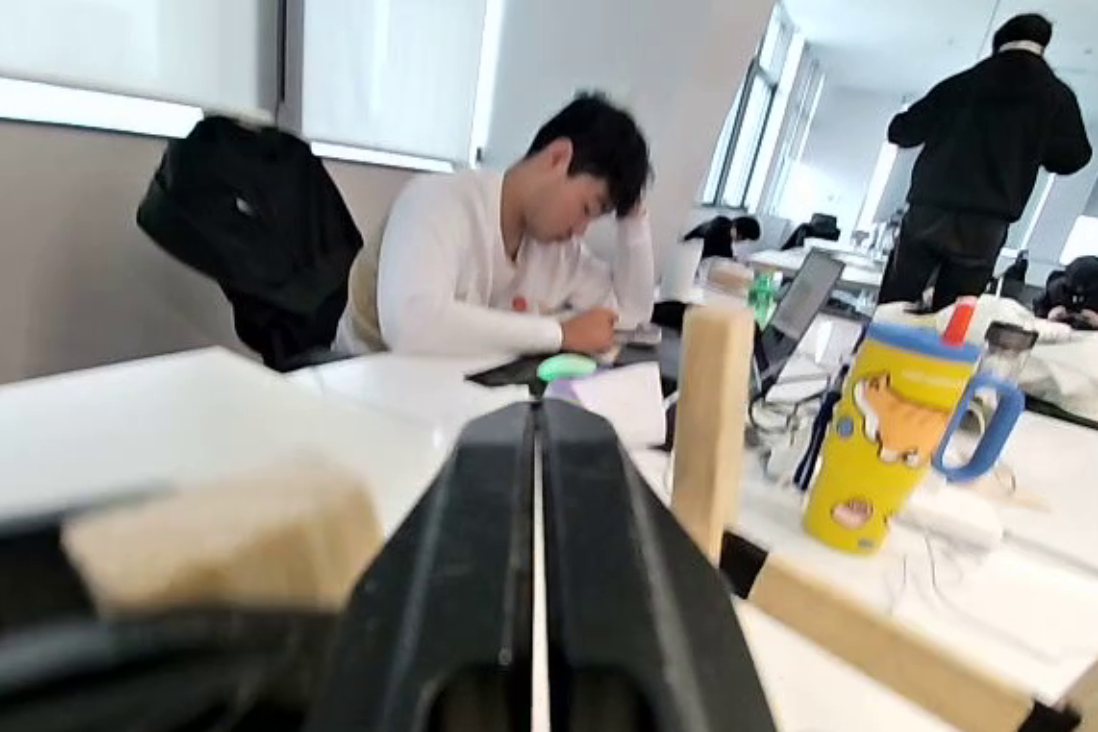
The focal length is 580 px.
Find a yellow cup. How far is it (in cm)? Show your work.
Location: (912, 383)
Edge pixels: (875, 550), (951, 346)
Apparent size = √((951 − 875)² + (550 − 346)²) = 218 px
Physical size ≈ 19.5 cm
Distance from the camera = focal length × physical size ÷ apparent size = 580 × 19.5 ÷ 218 = 51.9 cm
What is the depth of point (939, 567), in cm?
54.1
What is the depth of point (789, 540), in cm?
54.6
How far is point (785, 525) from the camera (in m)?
0.573
